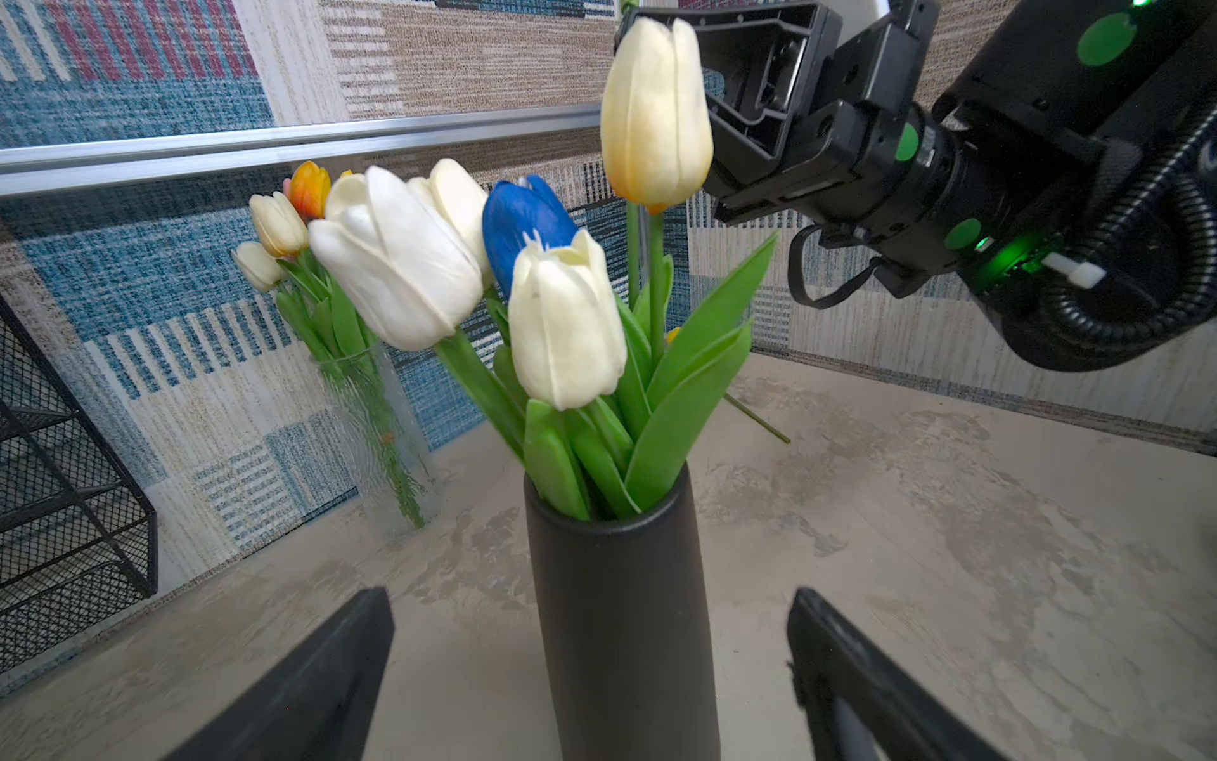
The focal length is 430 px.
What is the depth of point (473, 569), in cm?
42.0
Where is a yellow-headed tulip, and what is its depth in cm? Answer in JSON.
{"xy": [656, 144], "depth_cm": 11.4}
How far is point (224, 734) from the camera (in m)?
0.06
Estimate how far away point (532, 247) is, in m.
0.11
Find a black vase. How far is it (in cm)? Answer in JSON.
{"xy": [618, 579], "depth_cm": 16.1}
